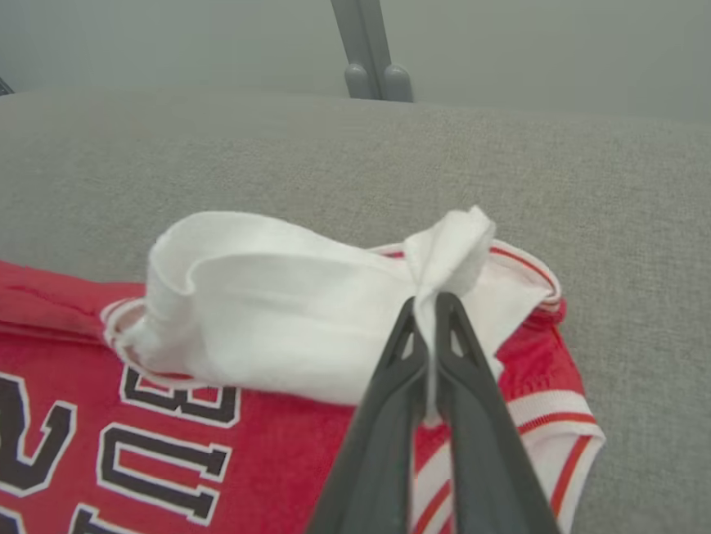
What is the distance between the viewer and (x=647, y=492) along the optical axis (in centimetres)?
12.2

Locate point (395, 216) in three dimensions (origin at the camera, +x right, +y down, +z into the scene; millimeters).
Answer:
(22, -28, 224)

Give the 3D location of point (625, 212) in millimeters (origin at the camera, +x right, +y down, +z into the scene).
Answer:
(141, -29, 193)

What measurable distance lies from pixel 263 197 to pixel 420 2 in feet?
1.323

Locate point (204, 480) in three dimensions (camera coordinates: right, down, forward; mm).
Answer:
(-58, 83, 163)

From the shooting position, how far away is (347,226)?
227mm

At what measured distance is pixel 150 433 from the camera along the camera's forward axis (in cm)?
18.0

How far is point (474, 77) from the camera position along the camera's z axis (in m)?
0.546

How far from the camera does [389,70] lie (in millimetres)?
594

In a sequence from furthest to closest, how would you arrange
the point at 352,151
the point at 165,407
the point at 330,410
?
the point at 352,151, the point at 165,407, the point at 330,410

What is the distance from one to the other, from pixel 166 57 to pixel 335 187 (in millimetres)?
704

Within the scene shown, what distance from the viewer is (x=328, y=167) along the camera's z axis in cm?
26.7

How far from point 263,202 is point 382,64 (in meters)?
0.442

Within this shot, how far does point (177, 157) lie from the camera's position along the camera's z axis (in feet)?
1.021

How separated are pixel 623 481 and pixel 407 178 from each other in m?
0.185

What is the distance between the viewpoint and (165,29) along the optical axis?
729 millimetres

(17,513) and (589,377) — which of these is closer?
(589,377)

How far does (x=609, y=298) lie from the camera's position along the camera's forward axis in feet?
0.545

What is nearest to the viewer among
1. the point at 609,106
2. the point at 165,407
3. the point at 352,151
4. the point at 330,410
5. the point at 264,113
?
the point at 330,410

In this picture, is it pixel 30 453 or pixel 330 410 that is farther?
pixel 30 453

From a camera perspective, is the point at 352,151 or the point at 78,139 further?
the point at 78,139

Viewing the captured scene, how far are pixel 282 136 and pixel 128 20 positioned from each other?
2.123 feet

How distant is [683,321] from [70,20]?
1.047 m
